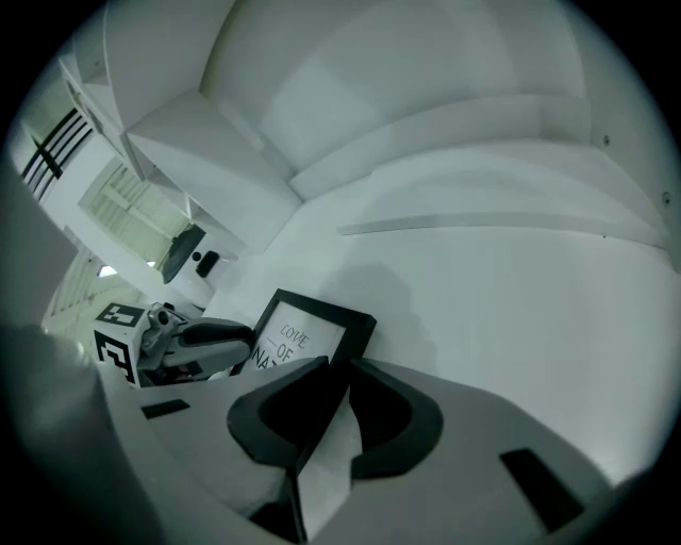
Prompt: Is the spot at pixel (237, 166) or is the spot at pixel (441, 303) the farther one from the camera?
Response: The spot at pixel (237, 166).

Prompt: Compare the spot at pixel (457, 352) with the spot at pixel (351, 257): which one is closer to the camera?
Response: The spot at pixel (457, 352).

Prompt: what depth is the spot at pixel (370, 133) at
A rough figure will do.
Response: ~25 cm.

Prompt: camera to the spot at pixel (388, 313) longer than camera to the spot at pixel (362, 253)?
Response: No.

Prompt: Roughly how far is the spot at pixel (441, 303) from the spot at pixel (362, 253) in the actual scene? A rough figure will do.
Response: ~11 cm.

